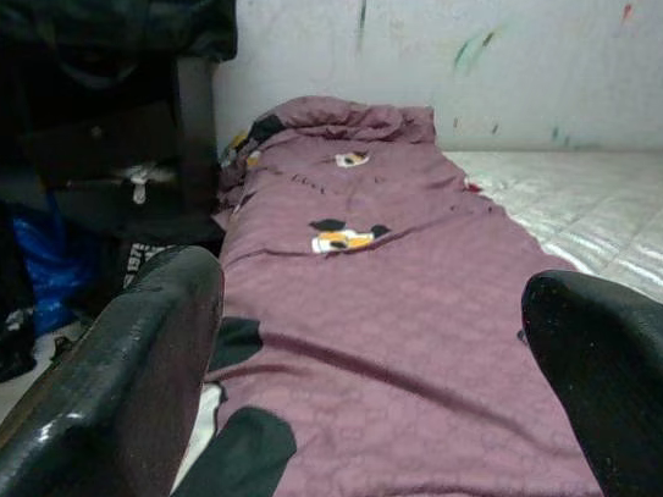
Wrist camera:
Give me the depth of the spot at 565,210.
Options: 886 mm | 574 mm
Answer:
886 mm
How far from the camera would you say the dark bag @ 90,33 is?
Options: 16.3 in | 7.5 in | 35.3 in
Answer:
35.3 in
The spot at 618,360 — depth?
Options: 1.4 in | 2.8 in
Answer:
2.8 in
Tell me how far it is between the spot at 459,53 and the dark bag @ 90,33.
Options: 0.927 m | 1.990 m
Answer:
0.927 m
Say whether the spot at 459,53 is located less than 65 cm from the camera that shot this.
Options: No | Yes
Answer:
No
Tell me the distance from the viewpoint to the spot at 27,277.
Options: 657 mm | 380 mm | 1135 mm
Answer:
1135 mm
